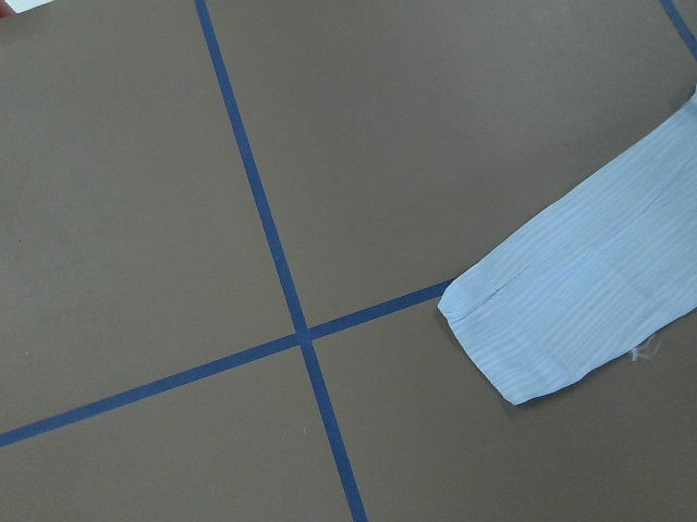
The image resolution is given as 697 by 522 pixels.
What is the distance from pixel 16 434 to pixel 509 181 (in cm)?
44.4

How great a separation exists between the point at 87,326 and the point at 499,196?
1.164 feet

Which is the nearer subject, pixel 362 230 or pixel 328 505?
pixel 328 505

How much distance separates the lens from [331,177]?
0.43 metres

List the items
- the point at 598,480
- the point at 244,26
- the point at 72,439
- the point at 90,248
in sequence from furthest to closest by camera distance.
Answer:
the point at 244,26 > the point at 90,248 > the point at 72,439 > the point at 598,480

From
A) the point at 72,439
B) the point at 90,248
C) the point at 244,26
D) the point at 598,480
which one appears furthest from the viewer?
the point at 244,26

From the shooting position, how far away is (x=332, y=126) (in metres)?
0.45

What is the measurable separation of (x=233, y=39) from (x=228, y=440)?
358mm

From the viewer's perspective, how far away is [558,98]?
438 mm

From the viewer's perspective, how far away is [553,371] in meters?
0.38

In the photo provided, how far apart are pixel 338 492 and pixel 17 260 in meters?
0.33

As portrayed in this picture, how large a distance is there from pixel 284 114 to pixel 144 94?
0.441ft

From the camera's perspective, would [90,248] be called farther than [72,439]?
Yes

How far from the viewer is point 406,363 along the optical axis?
390mm

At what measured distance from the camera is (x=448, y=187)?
42.4cm

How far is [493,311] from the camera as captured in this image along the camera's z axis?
39.2 centimetres

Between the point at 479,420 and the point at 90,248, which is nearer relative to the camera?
the point at 479,420

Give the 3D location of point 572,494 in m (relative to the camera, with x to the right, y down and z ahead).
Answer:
(0.159, 0.164, 0.360)

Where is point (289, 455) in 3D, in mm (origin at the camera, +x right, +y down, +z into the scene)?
(-45, 143, 379)

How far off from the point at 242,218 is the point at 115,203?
0.11 metres

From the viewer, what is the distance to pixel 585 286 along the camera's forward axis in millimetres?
393

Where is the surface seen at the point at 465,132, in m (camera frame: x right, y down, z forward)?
(0.100, -0.114, 0.436)

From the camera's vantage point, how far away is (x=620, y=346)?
1.250ft
